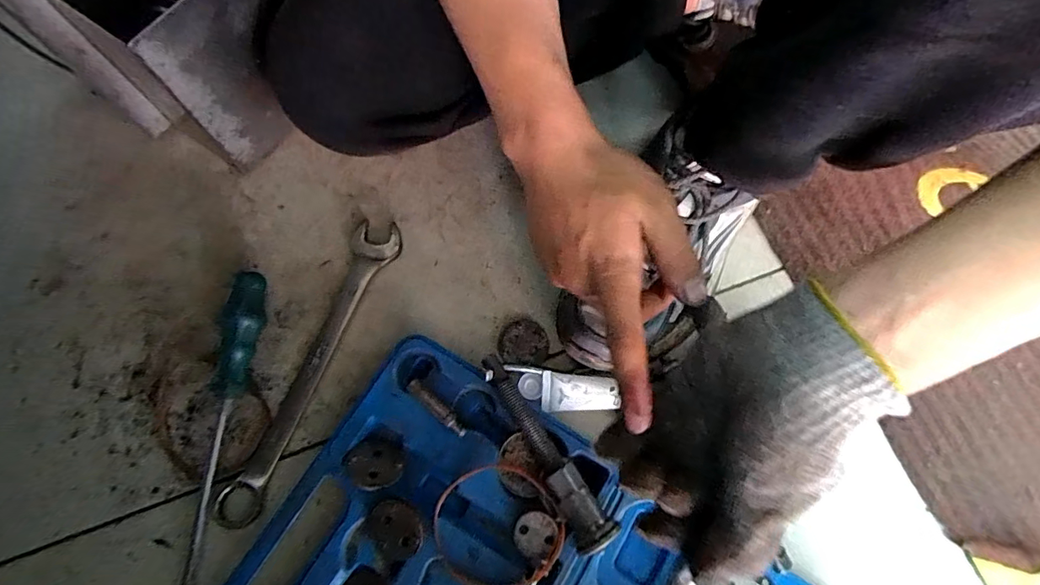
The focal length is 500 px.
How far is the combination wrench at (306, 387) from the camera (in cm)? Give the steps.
Opposite edges: (392, 223), (232, 529)
Physical size across the view ≈ 27.8 cm
Size in pixels = √((392 - 232)² + (529 - 223)²) = 345 px
Distance = focal length × physical size / size in pixels = 500 × 27.8 / 345 = 40.3 cm
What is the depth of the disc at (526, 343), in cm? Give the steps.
Opposite edges: (496, 343), (550, 343)
Physical size across the view ≈ 4.5 cm
Size in pixels = 550 - 496 = 54 px
Distance = focal length × physical size / size in pixels = 500 × 4.5 / 54 = 41.7 cm
